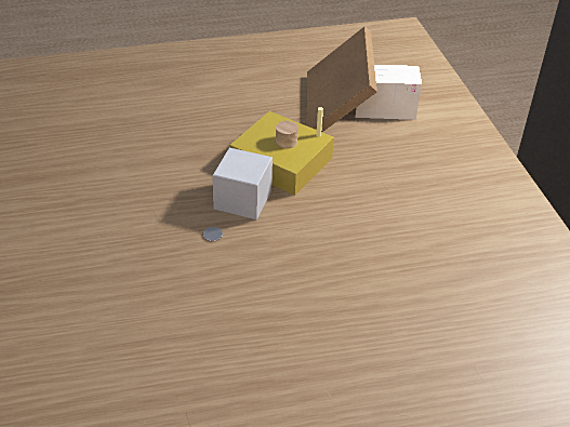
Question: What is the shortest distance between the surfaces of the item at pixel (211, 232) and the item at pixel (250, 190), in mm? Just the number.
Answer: 27

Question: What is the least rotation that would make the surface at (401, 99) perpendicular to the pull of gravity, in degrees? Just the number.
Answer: 90

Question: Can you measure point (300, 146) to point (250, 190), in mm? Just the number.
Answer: 105

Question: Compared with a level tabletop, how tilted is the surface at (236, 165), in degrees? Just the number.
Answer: 0

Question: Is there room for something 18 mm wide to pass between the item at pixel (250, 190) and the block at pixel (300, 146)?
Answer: no

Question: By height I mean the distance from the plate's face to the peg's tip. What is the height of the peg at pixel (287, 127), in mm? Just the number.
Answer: 21

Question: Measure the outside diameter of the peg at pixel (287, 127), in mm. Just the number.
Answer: 25

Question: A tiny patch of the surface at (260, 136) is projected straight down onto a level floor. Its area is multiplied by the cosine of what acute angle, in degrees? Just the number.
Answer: 0

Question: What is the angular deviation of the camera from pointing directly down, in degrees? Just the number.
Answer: 47

